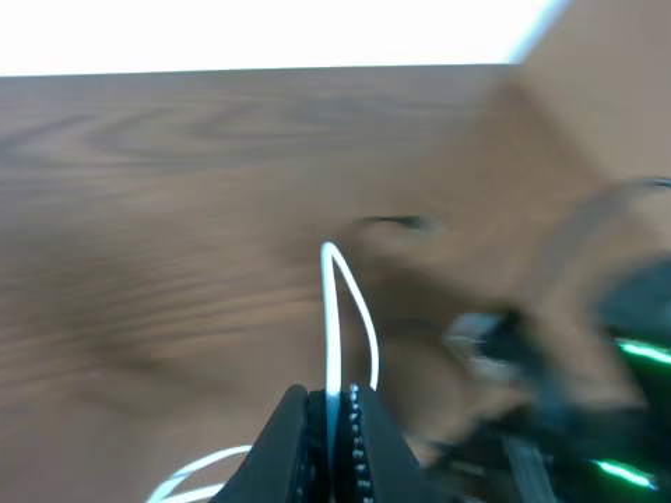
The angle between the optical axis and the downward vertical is 40°.
